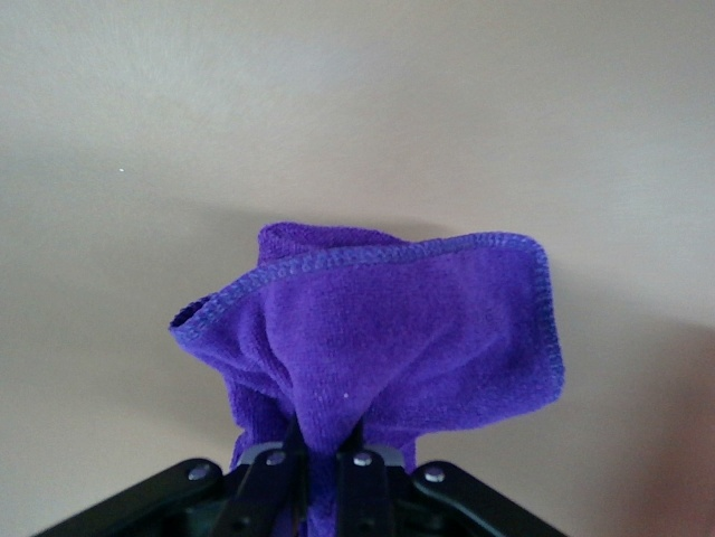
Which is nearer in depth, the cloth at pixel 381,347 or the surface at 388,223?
I'd say the cloth at pixel 381,347.
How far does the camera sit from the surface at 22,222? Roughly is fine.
The camera is 22 centimeters from the surface at 22,222.
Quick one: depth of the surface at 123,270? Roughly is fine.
23 centimeters or so.
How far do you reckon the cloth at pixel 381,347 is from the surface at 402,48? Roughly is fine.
roughly 15 centimeters
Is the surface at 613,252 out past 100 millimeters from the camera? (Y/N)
Y.
